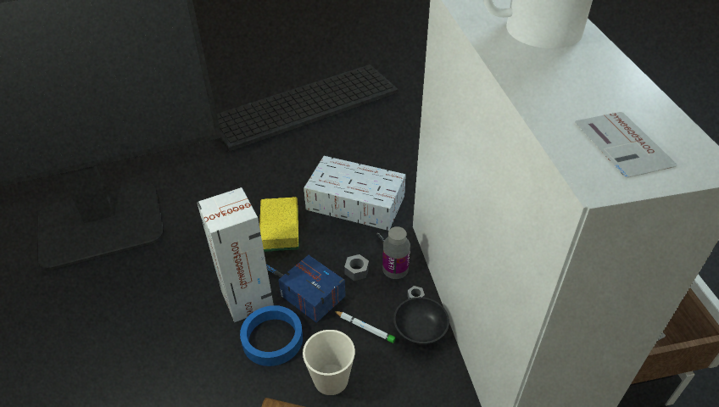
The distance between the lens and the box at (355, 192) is 110.9 centimeters.
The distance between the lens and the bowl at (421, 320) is 97.2 centimeters.
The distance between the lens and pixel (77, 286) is 103.4 centimeters.
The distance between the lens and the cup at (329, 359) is 90.9 centimeters.
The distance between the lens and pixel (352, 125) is 135.5 centimeters.
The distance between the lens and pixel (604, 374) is 72.4 centimeters.
